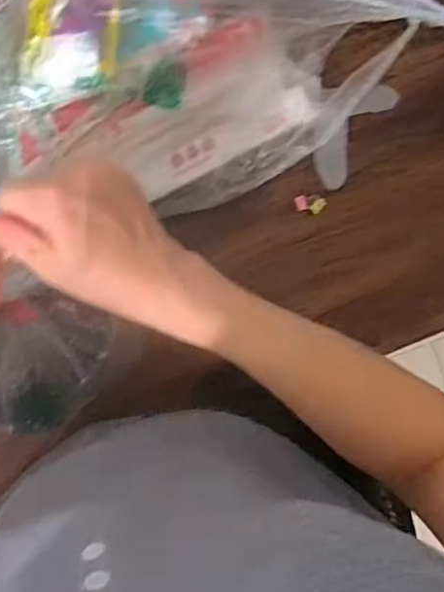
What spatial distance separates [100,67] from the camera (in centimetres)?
54.0

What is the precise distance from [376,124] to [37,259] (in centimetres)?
47.6

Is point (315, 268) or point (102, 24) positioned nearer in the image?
point (102, 24)

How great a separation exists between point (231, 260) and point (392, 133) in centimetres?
22.7

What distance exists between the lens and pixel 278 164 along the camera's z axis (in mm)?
620

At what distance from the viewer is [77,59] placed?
53.5cm

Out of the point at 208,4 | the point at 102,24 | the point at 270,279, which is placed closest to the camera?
the point at 102,24

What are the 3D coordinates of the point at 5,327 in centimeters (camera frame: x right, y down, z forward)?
(-15.3, 2.2, 40.9)

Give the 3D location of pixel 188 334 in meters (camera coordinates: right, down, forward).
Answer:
(-0.020, 0.023, 0.347)

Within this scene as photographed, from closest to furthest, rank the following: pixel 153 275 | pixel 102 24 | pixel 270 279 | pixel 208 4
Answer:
pixel 153 275, pixel 102 24, pixel 208 4, pixel 270 279

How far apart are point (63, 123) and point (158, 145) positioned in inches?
3.75

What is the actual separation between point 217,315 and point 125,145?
0.994ft

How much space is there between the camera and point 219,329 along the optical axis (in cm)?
35.1

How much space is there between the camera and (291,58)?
62.0 centimetres

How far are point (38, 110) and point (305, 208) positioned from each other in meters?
0.29

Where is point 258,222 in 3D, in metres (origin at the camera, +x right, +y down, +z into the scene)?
(0.039, -0.080, 0.664)

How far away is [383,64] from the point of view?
605mm

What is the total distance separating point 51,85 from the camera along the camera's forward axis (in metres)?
0.54

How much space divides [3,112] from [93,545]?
0.44 m

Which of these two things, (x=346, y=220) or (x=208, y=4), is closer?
(x=208, y=4)

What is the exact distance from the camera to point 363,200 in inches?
26.31

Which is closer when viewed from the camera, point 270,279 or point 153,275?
point 153,275

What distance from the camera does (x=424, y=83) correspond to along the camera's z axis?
2.320 ft
